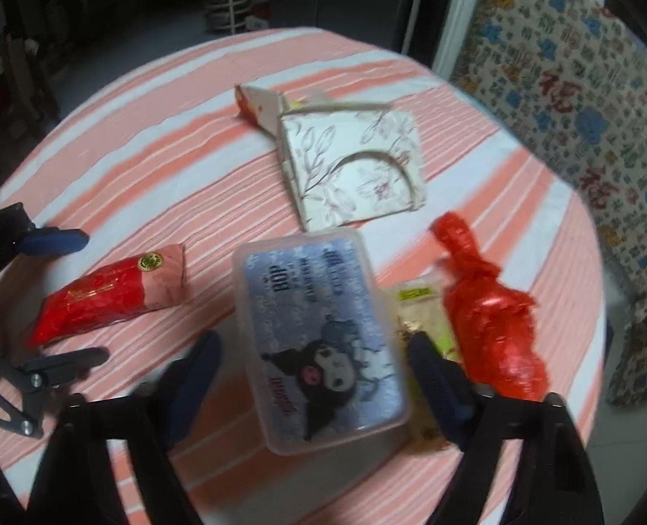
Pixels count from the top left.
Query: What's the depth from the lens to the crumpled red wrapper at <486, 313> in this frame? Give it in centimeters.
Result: 11.7 cm
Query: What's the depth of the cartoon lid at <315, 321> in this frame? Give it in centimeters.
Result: 9.2 cm
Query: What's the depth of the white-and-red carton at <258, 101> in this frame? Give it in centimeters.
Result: 15.4 cm
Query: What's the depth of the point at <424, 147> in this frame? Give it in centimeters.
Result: 19.2 cm
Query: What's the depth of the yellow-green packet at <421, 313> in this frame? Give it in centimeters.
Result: 12.4 cm
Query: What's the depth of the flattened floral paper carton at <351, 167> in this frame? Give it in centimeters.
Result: 13.5 cm
